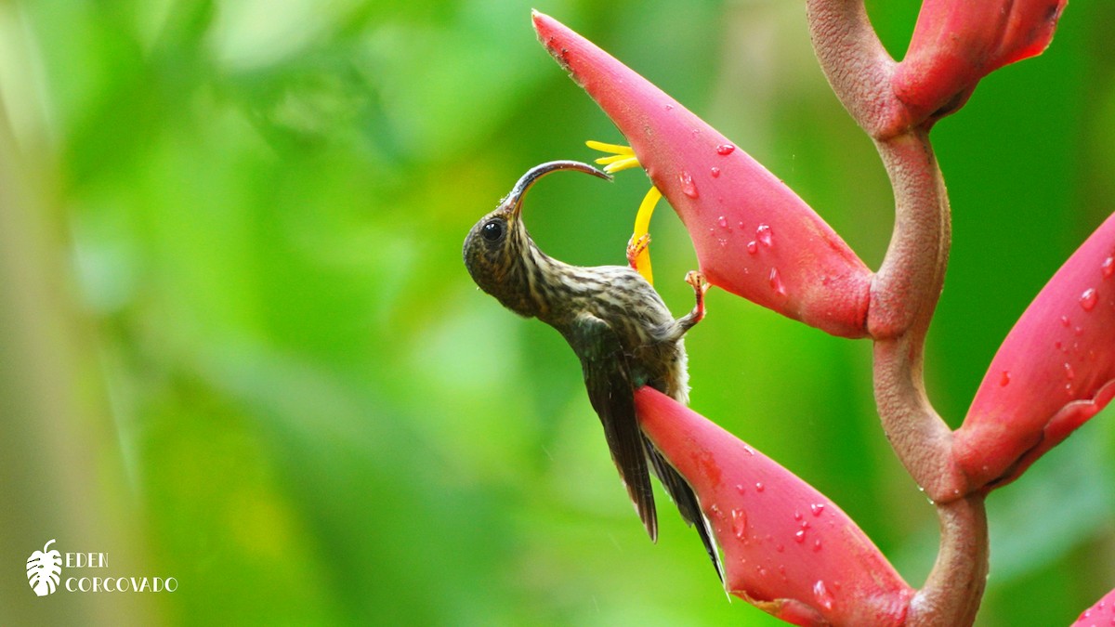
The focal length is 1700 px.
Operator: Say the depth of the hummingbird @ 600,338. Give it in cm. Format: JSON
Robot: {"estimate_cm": 42.4}
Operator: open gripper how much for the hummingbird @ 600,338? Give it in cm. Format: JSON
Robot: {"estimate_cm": 3.9}
